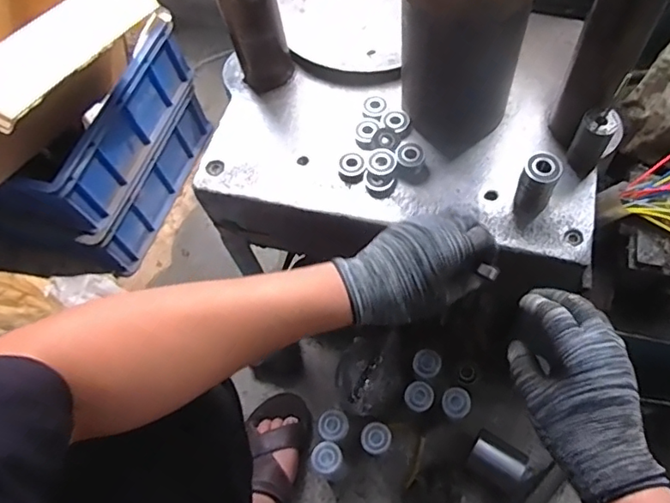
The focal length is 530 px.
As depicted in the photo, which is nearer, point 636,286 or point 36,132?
point 636,286

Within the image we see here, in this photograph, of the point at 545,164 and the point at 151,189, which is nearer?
the point at 545,164

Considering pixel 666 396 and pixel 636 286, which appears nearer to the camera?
pixel 636 286

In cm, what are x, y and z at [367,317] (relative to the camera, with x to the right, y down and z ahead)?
(3.2, 5.8, 48.0)

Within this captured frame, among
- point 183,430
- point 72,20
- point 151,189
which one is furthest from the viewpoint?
point 151,189

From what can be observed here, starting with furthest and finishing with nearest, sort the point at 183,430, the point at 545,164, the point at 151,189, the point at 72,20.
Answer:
the point at 151,189
the point at 72,20
the point at 183,430
the point at 545,164

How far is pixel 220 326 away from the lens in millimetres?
452

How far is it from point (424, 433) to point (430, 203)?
47.8cm

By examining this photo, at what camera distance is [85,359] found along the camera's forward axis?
0.409 m

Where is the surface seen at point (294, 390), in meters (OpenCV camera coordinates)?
(-0.064, 0.241, 0.959)

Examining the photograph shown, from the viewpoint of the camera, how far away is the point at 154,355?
43.2 centimetres

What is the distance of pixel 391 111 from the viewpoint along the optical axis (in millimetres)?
649

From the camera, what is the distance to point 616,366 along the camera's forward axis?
373 millimetres

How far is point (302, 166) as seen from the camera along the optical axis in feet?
2.098

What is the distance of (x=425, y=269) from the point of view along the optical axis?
46.6 centimetres

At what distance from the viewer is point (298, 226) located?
2.423ft

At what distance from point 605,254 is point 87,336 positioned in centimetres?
63.3

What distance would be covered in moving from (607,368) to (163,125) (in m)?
0.928

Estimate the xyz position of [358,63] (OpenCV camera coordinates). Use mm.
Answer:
(32, -239, 677)

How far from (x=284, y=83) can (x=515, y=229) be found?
346 millimetres

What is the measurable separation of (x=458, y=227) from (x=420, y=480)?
544 mm

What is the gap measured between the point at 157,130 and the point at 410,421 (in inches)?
27.93

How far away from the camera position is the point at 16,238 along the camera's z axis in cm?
110.8
